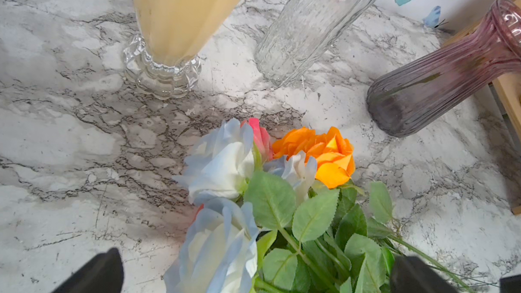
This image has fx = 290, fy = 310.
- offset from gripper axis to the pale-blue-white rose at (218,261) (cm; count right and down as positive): (-2.3, 7.4)
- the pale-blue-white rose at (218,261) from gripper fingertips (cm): 9.6
